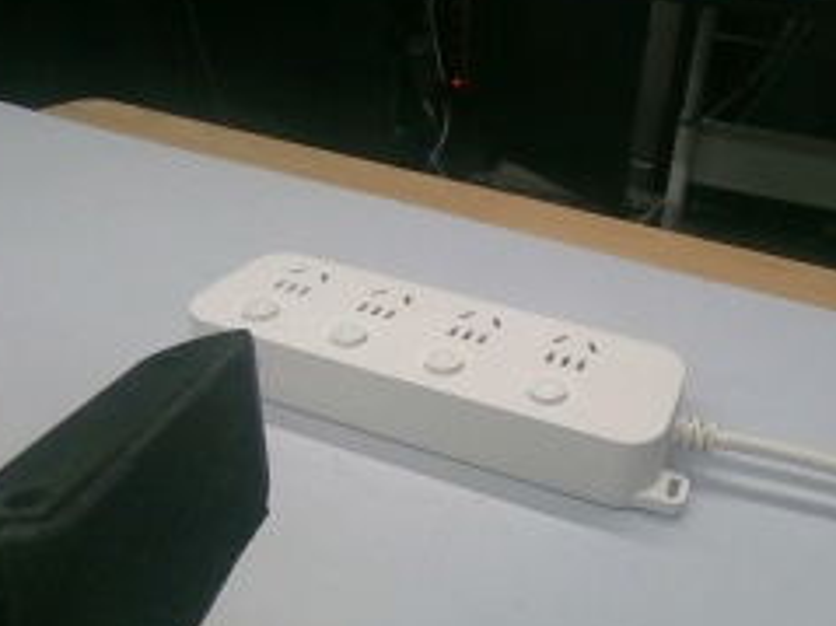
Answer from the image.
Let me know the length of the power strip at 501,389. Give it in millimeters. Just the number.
193
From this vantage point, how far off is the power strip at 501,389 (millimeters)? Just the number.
281
